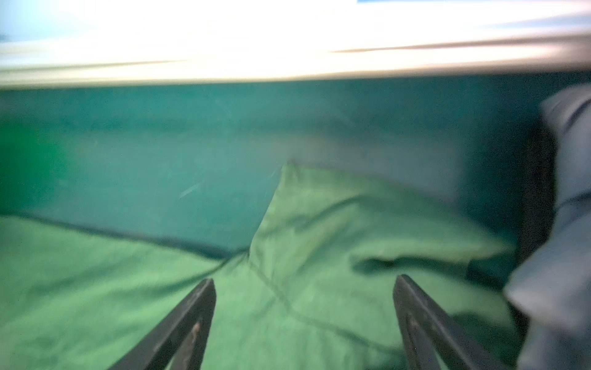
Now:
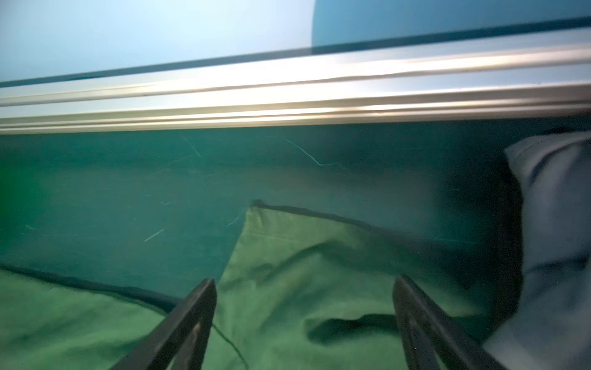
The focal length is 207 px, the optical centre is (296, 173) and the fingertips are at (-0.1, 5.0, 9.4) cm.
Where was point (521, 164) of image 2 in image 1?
[558, 113]
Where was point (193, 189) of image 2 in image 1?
[227, 148]
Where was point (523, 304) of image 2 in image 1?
[556, 230]
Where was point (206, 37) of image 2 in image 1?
out of view
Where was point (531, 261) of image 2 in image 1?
[566, 195]
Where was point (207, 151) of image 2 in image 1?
[240, 113]
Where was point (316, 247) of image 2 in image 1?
[351, 199]
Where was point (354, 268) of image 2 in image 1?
[388, 216]
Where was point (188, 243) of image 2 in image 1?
[225, 197]
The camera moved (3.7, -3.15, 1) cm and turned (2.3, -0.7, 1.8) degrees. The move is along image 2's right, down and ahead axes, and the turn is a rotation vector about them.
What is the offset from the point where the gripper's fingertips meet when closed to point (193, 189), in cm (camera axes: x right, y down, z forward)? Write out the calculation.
In image 1: (227, 148)
Lens distortion: small
Corrected for the turn = (227, 148) rotated by (-2.3, 0.7, -1.8) degrees = (229, 159)
Parallax in x = 229 − 193 = 36 px
Pixels from centre = 229 − 296 = -67 px
Depth = (focal length × move right − pixels from centre × move ahead) / parallax = (207 × 3.7 − (-67) × 1) / 36 = (765.9 − (-67)) / 36 = 832.9 / 36 = 23.1 cm
Right of the camera = (x − centre x) × depth / focal length = (193 − 296) × 23.1 / 207 = -11.5 cm
Down from the camera = (y − centre y) × depth / focal length = (189 − 173) × 23.1 / 207 = 1.8 cm
From the fingertips = (right, down, depth) − fingertips = (-11.5, 1.8, 23.1) − (-0.1, 5.0, 9.4) = (-11.4, -3.2, 13.7) cm
Would the fingertips close on that exact spot? no
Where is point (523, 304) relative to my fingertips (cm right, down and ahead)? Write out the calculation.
In image 1: (556, 230)
Lens distortion: small
Corrected for the turn = (556, 230) rotated by (-2.3, 0.7, -1.8) degrees = (567, 232)
Parallax in y = 232 − 304 = -72 px
Pixels from centre = 232 − 173 = 59 px
Depth = (focal length × move down − pixels from centre × move ahead) / parallax = (207 × (-3.15) − 59 × 1) / (-72) = (-652.05 − 59) / (-72) = -711.05 / (-72) = 9.9 cm
Right of the camera ≈ 10.8 cm
Down from the camera ≈ 5.9 cm
From the fingertips = (right, down, depth) − fingertips = (10.8, 5.9, 9.9) − (-0.1, 5.0, 9.4) = (10.9, 0.9, 0.5) cm
Would the fingertips close on that exact spot? no
